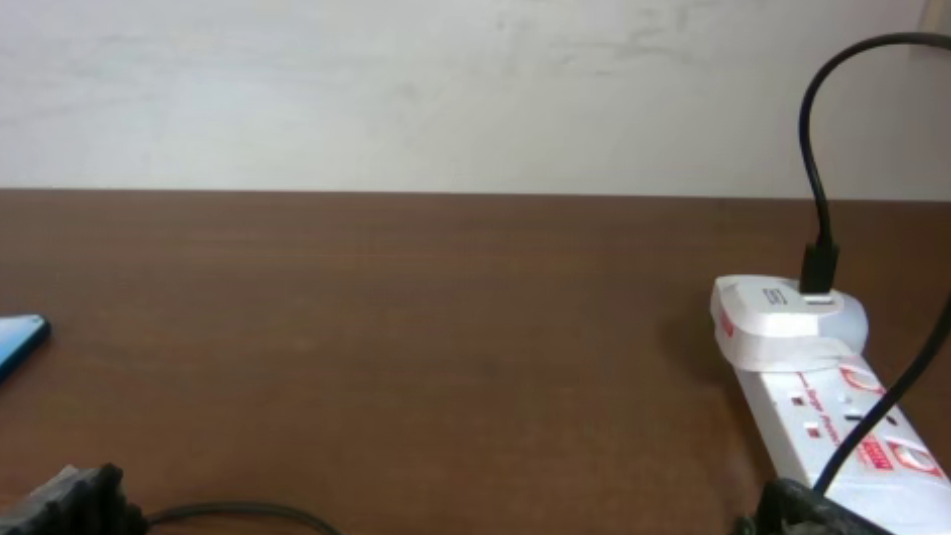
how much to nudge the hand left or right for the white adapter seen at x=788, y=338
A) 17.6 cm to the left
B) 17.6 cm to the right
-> B
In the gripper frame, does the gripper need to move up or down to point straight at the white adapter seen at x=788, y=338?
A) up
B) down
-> B
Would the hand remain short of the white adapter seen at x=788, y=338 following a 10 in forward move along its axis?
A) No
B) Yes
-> A
